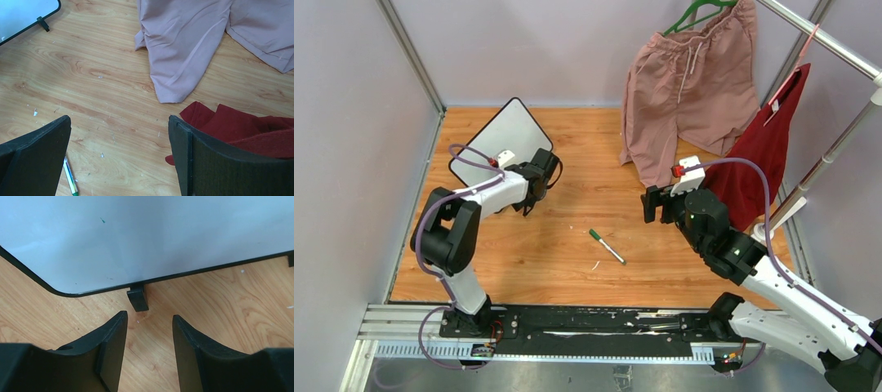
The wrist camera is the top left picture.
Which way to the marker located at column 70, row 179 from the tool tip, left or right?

Left.

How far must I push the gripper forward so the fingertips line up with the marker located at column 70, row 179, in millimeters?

~17 mm.

